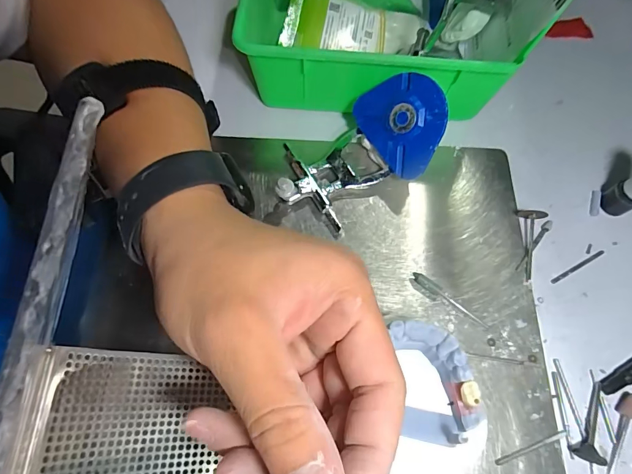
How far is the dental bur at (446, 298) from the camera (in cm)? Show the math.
Opposite edges: (414, 271), (485, 328)
True size ≈ 5.5 cm
Size in pixels = √((485 − 414)² + (328 − 271)²) = 91 px
Focal length ≈ 380 px
Distance = focal length × true size ÷ size in pixels = 380 × 5.5 ÷ 91 = 23.0 cm
